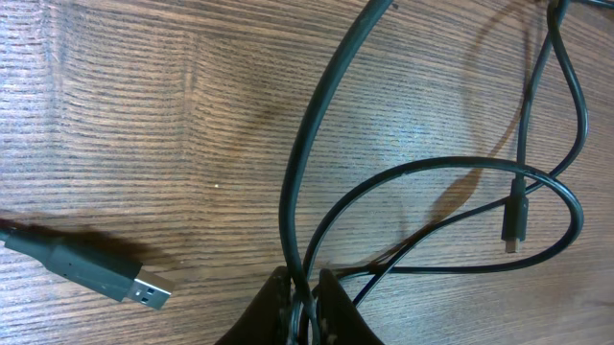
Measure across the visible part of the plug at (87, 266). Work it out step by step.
Real span ~ 1.2 cm
Edges: (81, 285), (94, 248)
Span in the image = sqrt((94 - 81)**2 + (285 - 248)**2) = 39 px
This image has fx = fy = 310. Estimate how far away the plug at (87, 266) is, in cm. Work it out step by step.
Distance from the camera = focal length * real span / span in the image = 310 * 1.2 / 39 = 9.5 cm
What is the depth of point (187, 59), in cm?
10.3
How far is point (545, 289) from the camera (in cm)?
24.9
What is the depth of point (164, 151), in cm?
10.7
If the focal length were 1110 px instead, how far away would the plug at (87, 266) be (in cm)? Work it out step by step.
Distance from the camera = focal length * real span / span in the image = 1110 * 1.2 / 39 = 34.2 cm
